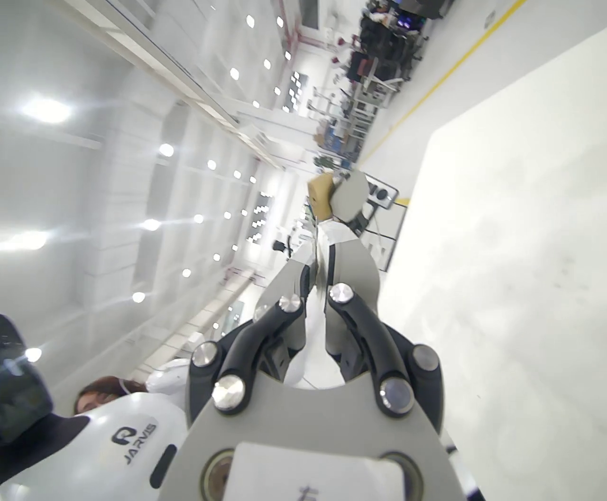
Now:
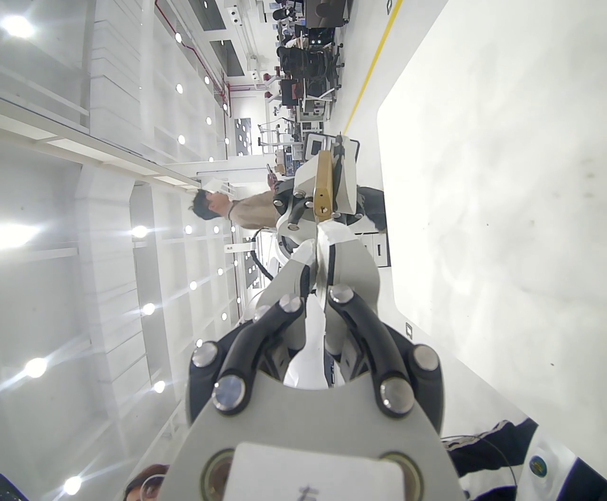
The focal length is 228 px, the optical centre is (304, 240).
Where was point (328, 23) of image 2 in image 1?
[422, 12]
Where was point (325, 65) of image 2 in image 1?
[402, 52]
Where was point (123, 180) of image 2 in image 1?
[166, 94]
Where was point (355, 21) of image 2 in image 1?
[450, 20]
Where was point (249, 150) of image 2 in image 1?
[296, 108]
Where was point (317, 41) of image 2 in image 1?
[405, 25]
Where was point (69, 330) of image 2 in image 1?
[74, 217]
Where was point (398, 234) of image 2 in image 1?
[401, 247]
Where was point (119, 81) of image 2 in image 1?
out of view
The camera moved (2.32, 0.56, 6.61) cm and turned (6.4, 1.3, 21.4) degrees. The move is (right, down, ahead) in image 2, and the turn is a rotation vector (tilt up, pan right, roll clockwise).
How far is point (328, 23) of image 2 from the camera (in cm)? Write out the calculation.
Same point in image 1: (422, 12)
Lens distortion: too large to triangulate
Estimated depth ~ 329.5 cm
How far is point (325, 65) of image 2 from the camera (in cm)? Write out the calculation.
Same point in image 1: (402, 52)
Lens distortion: too large to triangulate
Estimated depth ~ 378.6 cm
